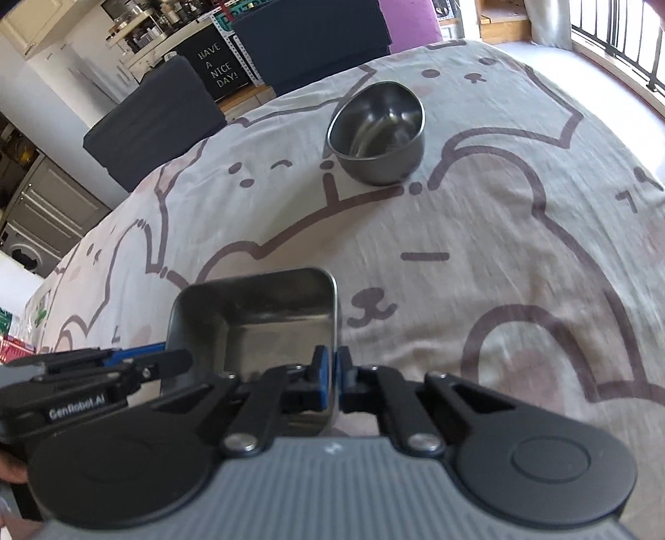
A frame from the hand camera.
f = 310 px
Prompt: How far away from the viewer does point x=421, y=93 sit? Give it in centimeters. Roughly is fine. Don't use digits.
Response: thirty centimetres

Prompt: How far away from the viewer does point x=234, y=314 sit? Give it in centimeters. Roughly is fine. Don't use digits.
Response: twenty-two centimetres

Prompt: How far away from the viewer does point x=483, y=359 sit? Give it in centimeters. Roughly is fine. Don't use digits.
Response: seventeen centimetres

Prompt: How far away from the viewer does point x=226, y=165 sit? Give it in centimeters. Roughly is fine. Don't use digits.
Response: thirty-six centimetres

